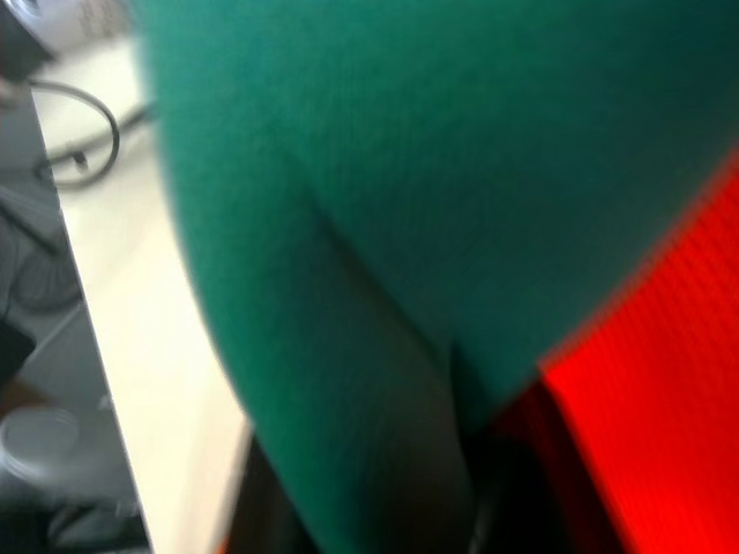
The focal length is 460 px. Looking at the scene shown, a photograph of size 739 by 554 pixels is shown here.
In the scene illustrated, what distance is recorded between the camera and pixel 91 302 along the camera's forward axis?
0.336 m

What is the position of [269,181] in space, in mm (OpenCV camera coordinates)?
(-11, -11, 55)

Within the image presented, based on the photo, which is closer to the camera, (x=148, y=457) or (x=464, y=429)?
(x=464, y=429)

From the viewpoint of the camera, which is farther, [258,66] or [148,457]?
[148,457]

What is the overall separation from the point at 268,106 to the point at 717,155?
6.3cm

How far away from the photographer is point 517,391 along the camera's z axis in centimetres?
6.3

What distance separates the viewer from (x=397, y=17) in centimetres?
5.3

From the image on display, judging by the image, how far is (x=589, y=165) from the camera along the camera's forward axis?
0.060m

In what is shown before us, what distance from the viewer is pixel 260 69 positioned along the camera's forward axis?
0.176 feet

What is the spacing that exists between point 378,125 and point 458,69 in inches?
0.46

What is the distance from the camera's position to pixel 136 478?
250 mm

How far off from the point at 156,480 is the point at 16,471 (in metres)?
0.188

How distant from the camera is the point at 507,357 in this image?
0.200 ft

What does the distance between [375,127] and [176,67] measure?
24 mm

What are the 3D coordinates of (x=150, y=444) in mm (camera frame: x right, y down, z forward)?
(-124, 98, 263)

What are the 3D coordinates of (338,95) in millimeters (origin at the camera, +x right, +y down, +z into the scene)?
(-3, -22, 54)

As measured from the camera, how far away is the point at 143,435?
26.8 centimetres

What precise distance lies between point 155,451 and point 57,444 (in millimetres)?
194

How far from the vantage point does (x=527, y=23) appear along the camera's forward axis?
5.3 centimetres

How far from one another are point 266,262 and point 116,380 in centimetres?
29.3

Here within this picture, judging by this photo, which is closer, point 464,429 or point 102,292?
point 464,429
